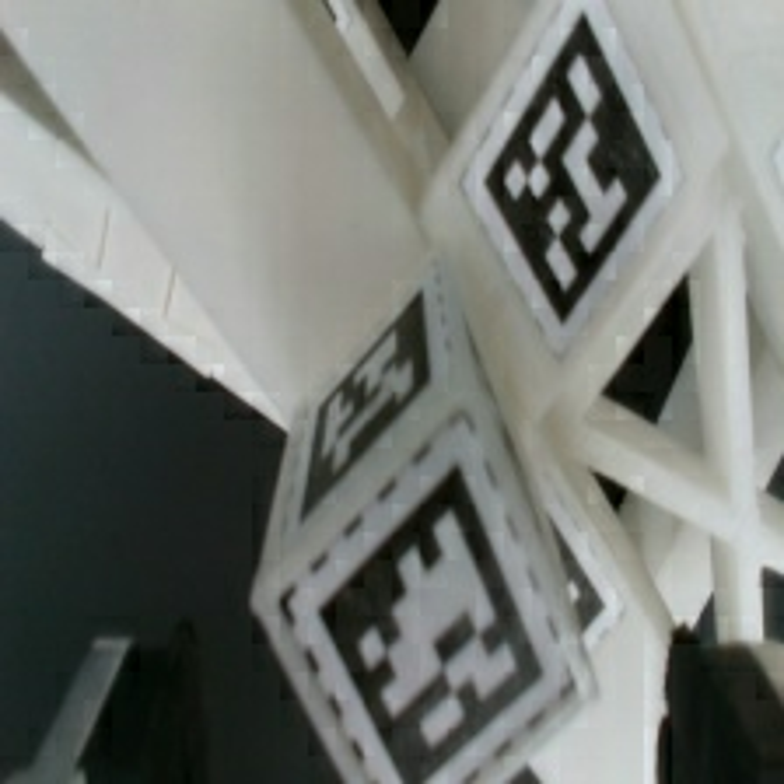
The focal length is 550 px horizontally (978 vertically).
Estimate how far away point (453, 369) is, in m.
0.063
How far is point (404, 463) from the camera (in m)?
0.061
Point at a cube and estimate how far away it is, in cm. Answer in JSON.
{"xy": [411, 589], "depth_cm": 6.5}
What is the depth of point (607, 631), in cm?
11.4
